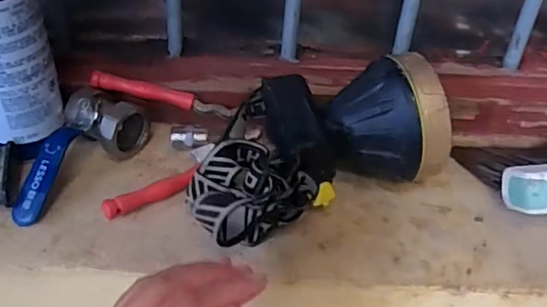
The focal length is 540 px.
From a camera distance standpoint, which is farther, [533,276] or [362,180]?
[362,180]

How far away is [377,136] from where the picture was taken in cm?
39.2

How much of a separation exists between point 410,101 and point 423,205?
91mm

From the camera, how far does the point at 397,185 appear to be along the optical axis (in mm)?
442

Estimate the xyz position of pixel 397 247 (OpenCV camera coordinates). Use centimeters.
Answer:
(8.8, 6.7, 38.7)

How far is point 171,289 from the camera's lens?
254mm

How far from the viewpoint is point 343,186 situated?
0.444m

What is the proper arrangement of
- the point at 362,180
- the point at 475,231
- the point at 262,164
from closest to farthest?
the point at 262,164
the point at 475,231
the point at 362,180

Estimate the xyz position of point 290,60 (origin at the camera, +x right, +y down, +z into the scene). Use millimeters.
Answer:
(16, -85, 493)

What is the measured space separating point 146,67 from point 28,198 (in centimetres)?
16.8

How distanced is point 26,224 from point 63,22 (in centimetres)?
18.8

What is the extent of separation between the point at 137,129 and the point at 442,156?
24.7cm

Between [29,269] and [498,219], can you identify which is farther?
[498,219]

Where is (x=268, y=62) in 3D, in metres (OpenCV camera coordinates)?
(-0.004, -0.083, 0.490)

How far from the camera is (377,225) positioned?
0.404 m

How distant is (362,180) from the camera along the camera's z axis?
448 millimetres

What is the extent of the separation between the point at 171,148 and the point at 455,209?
0.237 meters

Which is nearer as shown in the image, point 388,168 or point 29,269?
point 29,269

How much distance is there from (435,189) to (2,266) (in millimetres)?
326

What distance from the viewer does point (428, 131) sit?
383 millimetres

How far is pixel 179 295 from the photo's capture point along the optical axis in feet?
0.818

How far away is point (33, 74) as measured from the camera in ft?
1.321

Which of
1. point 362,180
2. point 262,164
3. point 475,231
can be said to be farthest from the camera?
point 362,180
